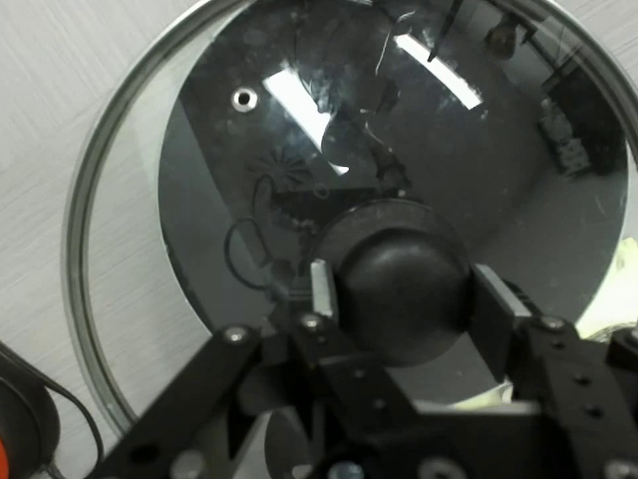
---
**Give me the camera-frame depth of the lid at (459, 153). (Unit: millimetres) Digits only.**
213

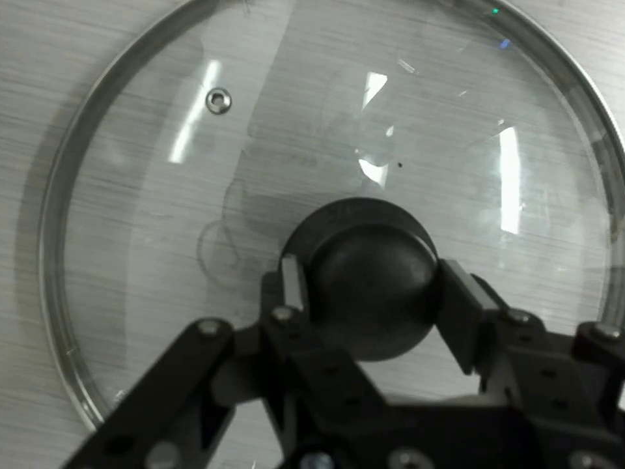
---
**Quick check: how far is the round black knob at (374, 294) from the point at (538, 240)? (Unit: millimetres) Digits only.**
102

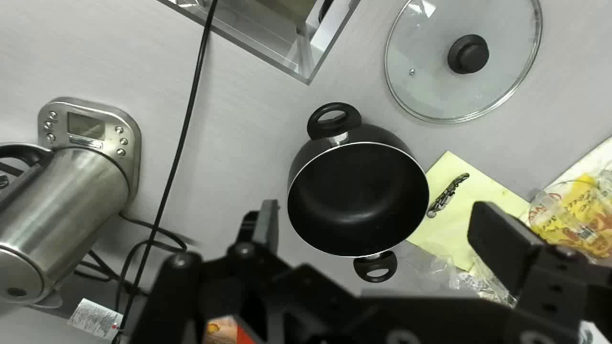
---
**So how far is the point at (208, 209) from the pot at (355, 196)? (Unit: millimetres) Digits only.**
307

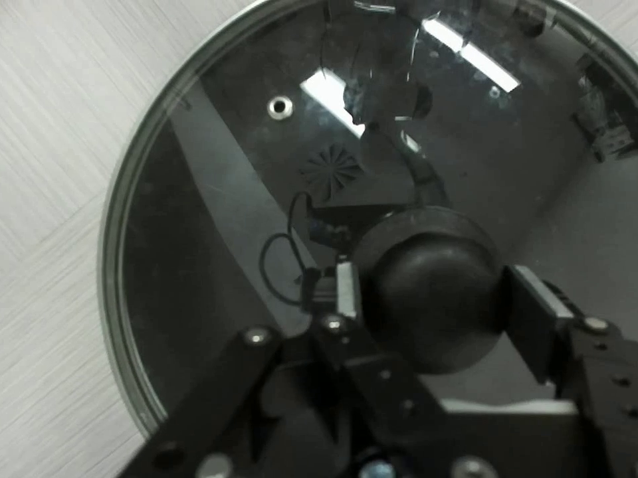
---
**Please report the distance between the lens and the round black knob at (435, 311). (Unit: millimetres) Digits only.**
156

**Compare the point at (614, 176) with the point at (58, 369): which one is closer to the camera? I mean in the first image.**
point at (614, 176)

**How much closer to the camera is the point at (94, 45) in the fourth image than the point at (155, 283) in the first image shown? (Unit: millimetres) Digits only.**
88

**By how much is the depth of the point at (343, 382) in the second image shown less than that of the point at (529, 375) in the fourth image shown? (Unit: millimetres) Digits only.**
116

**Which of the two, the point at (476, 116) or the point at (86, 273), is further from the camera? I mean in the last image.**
point at (86, 273)

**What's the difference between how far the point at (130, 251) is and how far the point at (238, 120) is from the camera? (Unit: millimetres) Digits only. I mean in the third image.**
155

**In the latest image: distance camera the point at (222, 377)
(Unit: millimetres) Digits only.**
105

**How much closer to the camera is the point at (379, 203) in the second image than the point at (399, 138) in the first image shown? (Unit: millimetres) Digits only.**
32

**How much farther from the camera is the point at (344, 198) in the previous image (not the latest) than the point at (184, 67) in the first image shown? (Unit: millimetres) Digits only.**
507

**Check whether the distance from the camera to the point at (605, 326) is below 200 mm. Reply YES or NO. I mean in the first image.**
NO

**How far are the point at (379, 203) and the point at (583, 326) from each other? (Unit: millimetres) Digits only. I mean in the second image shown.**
77

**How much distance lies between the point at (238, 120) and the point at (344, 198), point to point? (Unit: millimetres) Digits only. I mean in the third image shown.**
261

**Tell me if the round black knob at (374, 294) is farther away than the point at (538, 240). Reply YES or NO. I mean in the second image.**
NO

